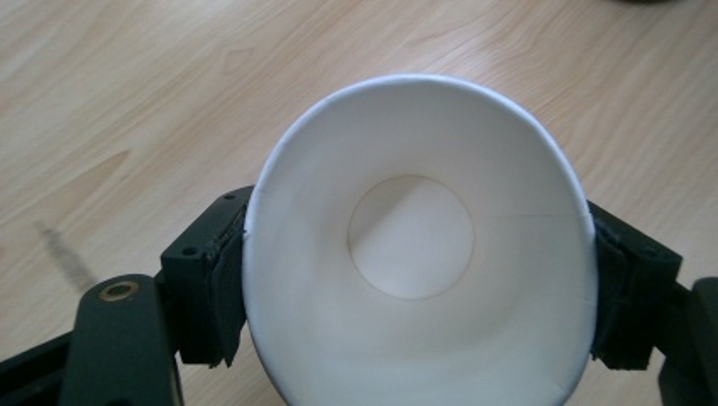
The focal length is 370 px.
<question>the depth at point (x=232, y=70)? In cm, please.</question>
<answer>Maybe 20 centimeters.</answer>
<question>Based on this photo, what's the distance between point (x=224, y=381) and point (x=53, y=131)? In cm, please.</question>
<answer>Roughly 15 centimeters in a straight line.</answer>
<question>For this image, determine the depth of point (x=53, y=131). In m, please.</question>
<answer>0.18 meters, roughly.</answer>
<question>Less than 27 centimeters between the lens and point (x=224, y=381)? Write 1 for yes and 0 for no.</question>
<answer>1</answer>
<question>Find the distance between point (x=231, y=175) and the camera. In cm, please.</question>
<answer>18 centimeters from the camera.</answer>
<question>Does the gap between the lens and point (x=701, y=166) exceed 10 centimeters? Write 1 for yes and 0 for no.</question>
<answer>1</answer>
